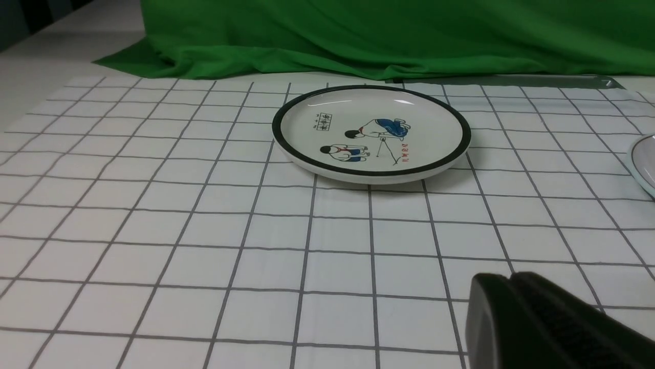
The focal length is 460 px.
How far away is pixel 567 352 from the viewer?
0.282 feet

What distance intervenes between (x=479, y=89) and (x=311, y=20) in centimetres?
22.9

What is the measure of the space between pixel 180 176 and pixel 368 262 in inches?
7.46

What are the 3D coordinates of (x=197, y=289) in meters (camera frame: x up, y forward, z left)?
(-0.064, 0.299, 0.084)

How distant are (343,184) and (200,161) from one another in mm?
136

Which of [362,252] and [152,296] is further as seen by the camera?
[362,252]

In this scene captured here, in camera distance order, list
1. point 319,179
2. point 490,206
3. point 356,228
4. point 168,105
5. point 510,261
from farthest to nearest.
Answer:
point 168,105 → point 319,179 → point 490,206 → point 356,228 → point 510,261

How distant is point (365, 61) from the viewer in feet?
1.983

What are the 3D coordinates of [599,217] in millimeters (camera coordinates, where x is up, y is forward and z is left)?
(-21, 366, -213)

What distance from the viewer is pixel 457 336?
271mm

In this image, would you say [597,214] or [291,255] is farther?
[597,214]

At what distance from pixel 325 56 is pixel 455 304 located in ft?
1.362

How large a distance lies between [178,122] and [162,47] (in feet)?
0.558

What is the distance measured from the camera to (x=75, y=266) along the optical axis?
315 mm

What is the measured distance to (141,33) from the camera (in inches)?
29.21

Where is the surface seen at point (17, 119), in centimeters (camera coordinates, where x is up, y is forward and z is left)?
(7.6, 49.4, 33.2)

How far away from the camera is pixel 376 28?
59.5 centimetres

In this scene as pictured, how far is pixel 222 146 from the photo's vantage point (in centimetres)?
44.9

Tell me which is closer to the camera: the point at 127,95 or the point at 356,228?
the point at 356,228

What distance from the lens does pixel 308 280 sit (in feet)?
1.005

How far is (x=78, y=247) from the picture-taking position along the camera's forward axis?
1.083 feet

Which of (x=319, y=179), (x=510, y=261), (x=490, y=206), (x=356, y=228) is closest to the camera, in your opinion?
(x=510, y=261)

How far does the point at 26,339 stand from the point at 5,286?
54mm
